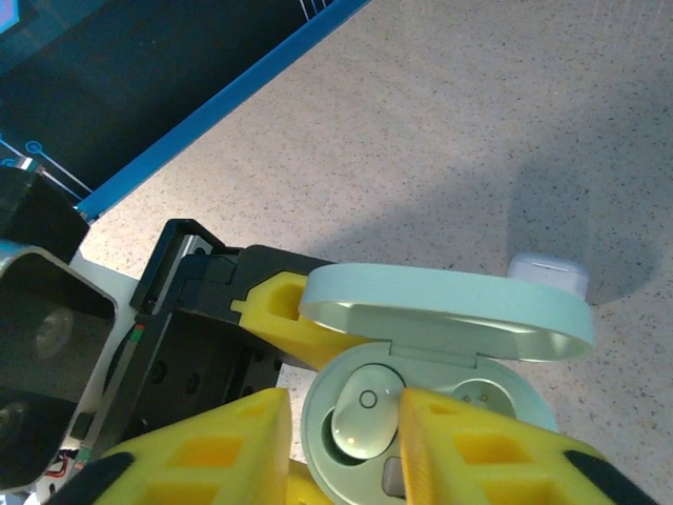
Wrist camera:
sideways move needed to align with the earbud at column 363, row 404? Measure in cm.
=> 0.5 right
